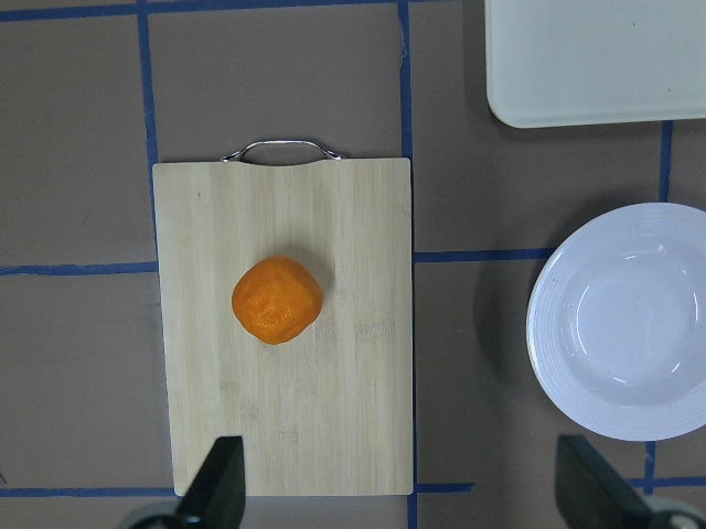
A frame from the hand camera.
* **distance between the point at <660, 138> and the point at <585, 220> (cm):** 10.1
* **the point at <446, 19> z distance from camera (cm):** 46.9
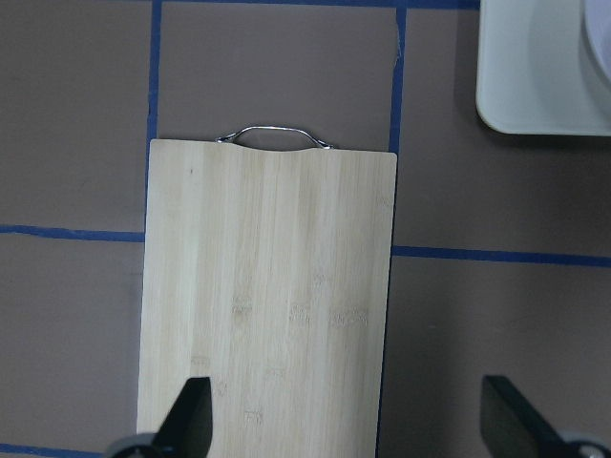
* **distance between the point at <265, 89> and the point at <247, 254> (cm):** 16.5
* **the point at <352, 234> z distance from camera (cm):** 43.2
